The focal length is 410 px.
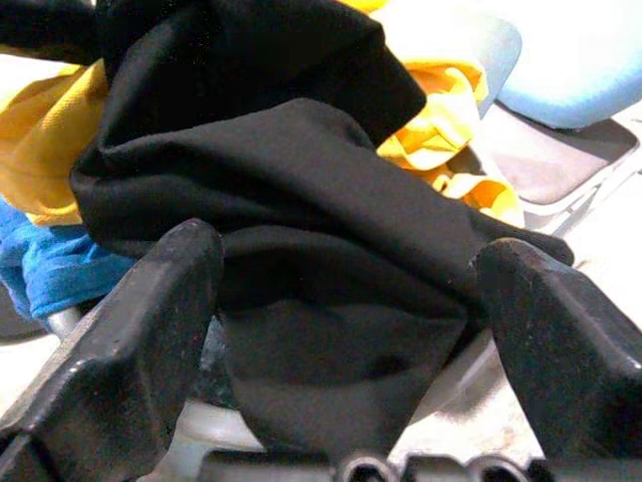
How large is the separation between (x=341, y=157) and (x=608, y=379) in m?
0.123

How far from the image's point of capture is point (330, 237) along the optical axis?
16.0 centimetres

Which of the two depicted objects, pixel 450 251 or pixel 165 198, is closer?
pixel 165 198

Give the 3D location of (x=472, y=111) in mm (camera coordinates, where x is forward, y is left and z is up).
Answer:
(300, -114, 96)

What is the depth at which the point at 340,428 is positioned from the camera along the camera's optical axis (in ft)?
0.574

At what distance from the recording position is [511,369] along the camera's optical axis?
0.089m

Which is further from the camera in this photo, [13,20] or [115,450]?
[13,20]

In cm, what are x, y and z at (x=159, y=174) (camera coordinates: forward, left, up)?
(14.7, 5.9, 2.4)

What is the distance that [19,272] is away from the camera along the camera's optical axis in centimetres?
23.9

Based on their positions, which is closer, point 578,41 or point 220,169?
point 220,169

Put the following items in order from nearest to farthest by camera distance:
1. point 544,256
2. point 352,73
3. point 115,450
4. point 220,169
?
point 115,450 < point 544,256 < point 220,169 < point 352,73

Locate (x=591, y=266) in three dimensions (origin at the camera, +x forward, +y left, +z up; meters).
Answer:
(1.045, -0.707, -0.067)

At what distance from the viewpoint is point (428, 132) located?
0.296m

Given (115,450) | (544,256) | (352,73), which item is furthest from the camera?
(352,73)

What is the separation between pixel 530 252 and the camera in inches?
3.47

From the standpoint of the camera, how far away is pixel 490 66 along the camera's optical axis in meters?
0.411

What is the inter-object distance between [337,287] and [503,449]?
0.791 meters

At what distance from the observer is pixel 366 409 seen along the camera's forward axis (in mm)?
178

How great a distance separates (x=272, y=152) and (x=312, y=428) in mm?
117

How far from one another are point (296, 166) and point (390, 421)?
0.117m

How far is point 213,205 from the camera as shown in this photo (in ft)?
0.497

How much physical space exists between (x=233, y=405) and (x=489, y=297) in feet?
0.445
